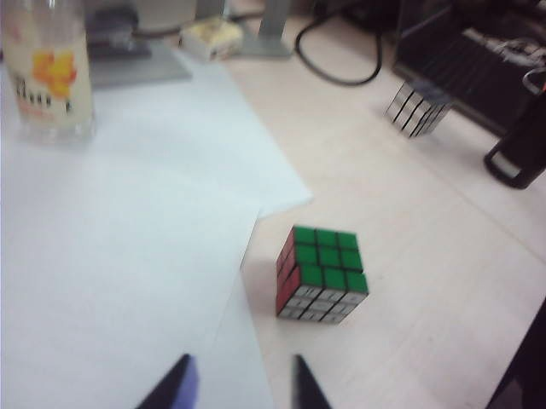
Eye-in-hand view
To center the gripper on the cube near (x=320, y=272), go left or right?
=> right
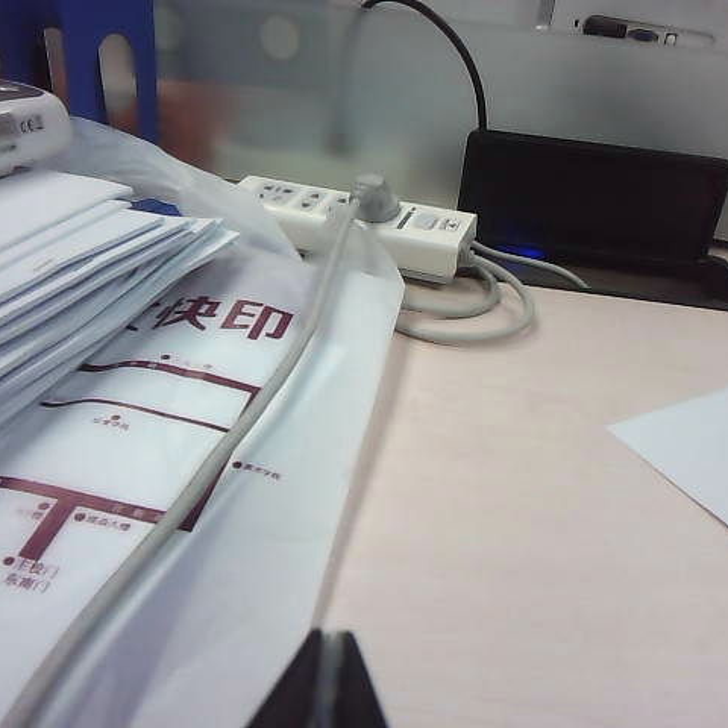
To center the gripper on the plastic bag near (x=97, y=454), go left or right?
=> left
